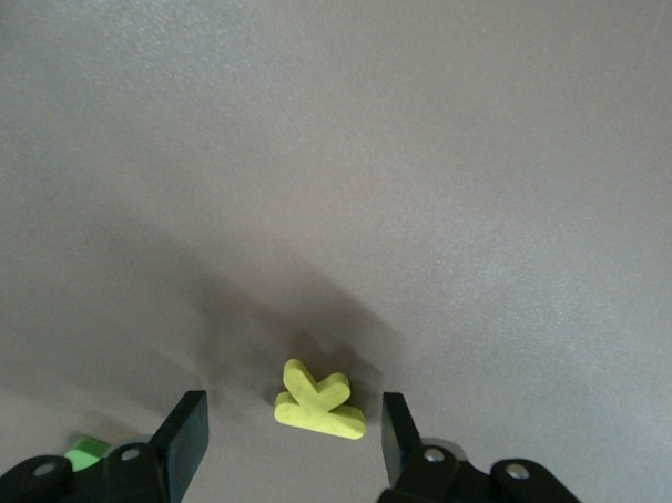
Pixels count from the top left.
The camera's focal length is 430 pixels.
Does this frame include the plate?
no
